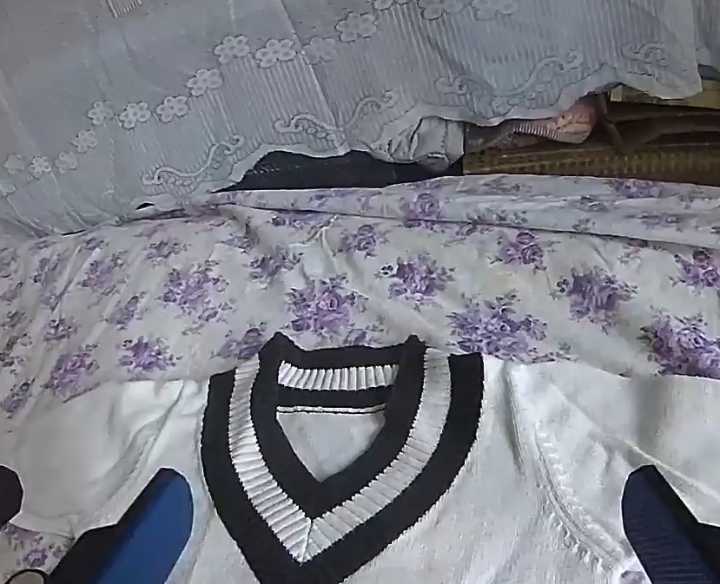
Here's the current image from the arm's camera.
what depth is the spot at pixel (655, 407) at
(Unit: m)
The spot at pixel (655, 407) sits about 0.316 metres away.
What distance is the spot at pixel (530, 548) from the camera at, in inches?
Its depth is about 10.1 inches.
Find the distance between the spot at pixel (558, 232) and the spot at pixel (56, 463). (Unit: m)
Somewhere around 0.479 metres.
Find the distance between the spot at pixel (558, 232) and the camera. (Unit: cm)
Maybe 45.1 centimetres.
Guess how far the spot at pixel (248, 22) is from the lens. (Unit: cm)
About 61.1 centimetres from the camera.
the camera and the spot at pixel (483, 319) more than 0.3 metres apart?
yes
